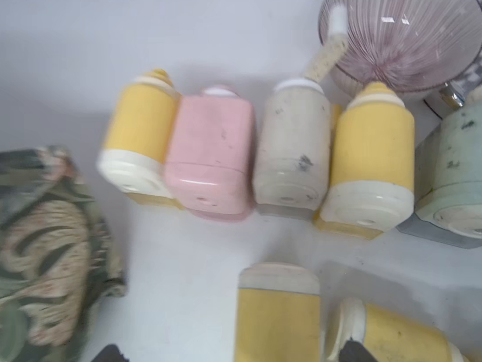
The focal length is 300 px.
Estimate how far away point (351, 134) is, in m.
0.182
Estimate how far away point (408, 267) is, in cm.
22.4
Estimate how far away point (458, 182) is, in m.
0.168
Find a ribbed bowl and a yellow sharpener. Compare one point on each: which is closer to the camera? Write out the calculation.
Ribbed bowl: at (411, 17), depth: about 26.1 cm
Yellow sharpener: at (275, 329), depth: about 15.9 cm
Depths: 15.9 < 26.1
Closer: yellow sharpener
